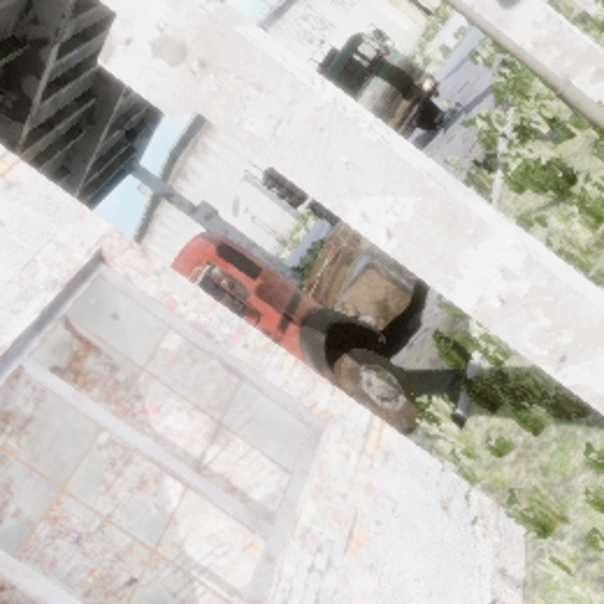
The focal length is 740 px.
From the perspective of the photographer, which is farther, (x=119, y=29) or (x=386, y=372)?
(x=386, y=372)

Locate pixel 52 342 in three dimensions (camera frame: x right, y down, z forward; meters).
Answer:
(-2.13, 0.33, 6.19)

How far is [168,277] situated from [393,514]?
8.08 feet

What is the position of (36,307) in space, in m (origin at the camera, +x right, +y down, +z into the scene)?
(-1.75, 0.03, 4.79)

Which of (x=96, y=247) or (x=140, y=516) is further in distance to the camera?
(x=140, y=516)

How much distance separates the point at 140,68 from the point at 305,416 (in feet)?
9.26

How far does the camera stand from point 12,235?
16.8 feet

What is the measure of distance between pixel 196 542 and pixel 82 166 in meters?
16.2

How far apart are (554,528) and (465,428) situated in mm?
2661

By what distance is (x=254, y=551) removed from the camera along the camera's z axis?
6.91 meters

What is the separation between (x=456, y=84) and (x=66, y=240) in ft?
80.0

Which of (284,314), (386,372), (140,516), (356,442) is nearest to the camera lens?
(356,442)

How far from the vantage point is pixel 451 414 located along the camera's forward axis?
8.87m

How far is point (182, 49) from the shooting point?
562 cm

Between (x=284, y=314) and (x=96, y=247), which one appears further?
(x=284, y=314)

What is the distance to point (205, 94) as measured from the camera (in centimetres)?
573

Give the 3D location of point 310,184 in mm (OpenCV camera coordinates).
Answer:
(10, -802, 5895)

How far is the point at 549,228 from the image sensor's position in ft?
35.9

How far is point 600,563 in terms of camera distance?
17.6 ft

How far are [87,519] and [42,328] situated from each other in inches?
127

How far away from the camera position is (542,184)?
36.8 ft

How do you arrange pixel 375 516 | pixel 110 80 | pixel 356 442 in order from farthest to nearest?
pixel 110 80, pixel 356 442, pixel 375 516

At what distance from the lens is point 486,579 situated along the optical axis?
5.61 metres
